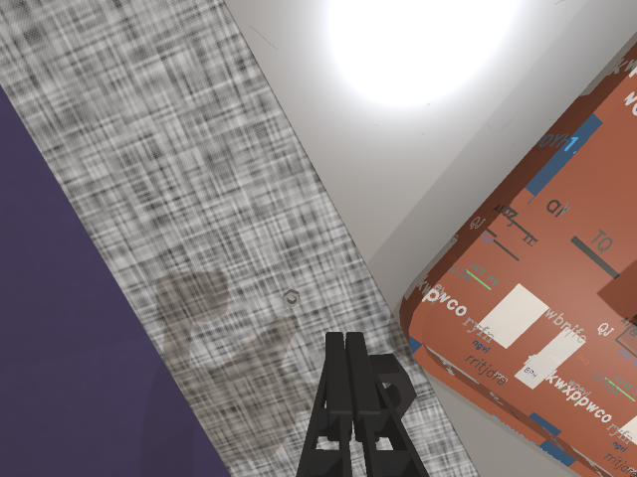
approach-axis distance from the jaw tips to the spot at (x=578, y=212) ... 8.7 centimeters.
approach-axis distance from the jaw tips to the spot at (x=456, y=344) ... 8.6 centimeters.
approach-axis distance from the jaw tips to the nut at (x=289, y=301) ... 8.5 centimeters.
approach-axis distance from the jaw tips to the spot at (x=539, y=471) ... 9.1 centimeters.
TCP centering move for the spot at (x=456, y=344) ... Right: 8.5 centimeters, down: 5.9 centimeters.
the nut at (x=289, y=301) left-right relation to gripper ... Left.
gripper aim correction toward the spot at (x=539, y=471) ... Right: 16.8 centimeters, down: 18.0 centimeters.
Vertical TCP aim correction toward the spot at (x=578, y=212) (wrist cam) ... Up.
